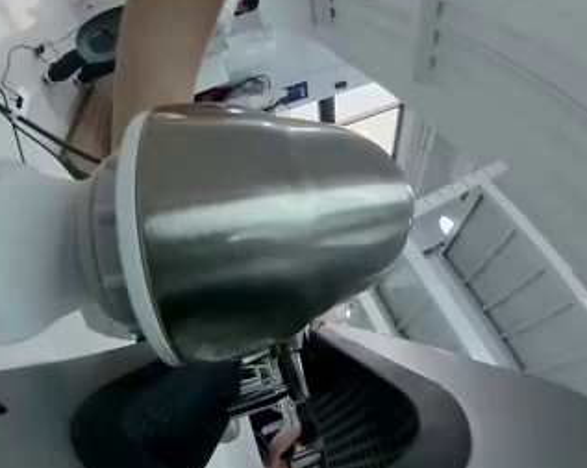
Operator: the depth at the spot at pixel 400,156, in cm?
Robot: 622.7 centimetres
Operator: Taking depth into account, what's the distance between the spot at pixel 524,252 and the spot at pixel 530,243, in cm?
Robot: 7.3 centimetres
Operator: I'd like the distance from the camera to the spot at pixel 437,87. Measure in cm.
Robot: 201.1 centimetres
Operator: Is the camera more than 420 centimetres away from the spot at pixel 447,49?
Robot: nope
